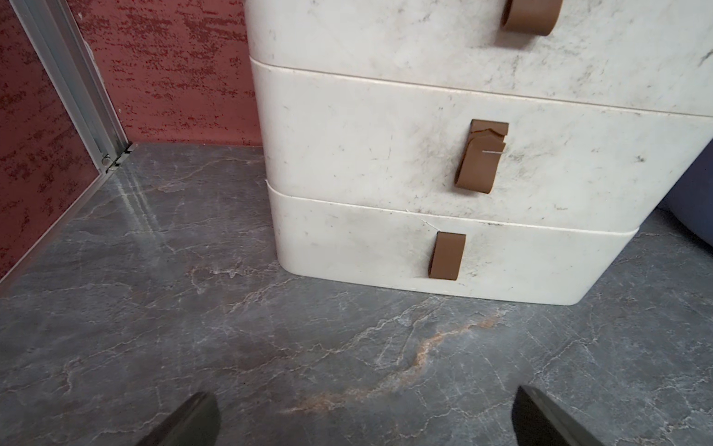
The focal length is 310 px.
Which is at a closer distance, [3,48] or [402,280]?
[402,280]

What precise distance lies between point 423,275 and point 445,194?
0.072m

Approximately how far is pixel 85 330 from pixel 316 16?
0.242m

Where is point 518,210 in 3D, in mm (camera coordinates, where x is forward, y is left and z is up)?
(202, -108, 8)

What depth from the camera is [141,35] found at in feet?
1.140

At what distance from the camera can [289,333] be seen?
224mm

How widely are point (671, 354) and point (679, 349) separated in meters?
0.011

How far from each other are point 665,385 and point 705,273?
16.2cm

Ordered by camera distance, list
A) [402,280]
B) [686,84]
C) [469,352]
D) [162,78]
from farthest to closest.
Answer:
1. [162,78]
2. [402,280]
3. [469,352]
4. [686,84]

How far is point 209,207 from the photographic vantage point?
12.57 inches

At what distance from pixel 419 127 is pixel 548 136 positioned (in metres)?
0.072

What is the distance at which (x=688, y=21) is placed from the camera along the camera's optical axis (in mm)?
136

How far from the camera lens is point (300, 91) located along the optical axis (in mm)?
171

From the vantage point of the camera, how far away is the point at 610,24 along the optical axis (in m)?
0.141

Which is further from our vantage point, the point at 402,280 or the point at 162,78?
the point at 162,78

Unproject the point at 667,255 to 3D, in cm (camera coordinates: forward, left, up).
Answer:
(30.7, -32.1, -3.2)

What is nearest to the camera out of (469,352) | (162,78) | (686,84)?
(686,84)

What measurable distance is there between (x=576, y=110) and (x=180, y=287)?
28.8cm

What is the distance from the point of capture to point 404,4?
0.475 ft

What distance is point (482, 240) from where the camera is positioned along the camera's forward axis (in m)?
0.219

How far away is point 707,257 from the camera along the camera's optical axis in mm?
307

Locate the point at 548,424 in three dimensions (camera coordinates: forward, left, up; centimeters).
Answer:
(7.6, -4.9, -4.8)

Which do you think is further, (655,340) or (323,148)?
(655,340)
